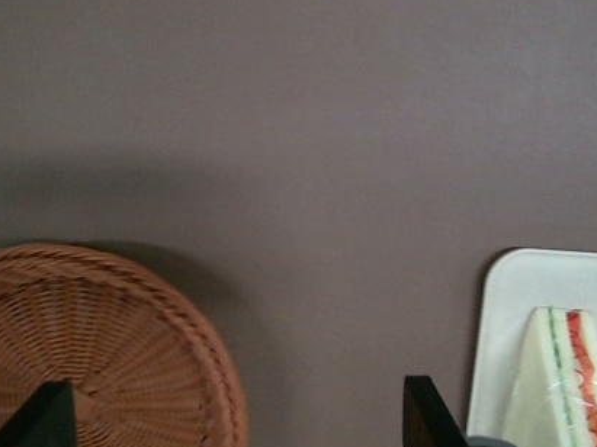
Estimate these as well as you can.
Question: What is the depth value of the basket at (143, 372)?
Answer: 477 millimetres

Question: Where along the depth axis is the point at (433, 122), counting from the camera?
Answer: 451 millimetres

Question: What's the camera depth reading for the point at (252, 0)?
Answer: 435 millimetres

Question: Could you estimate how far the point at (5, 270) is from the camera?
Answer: 445 millimetres

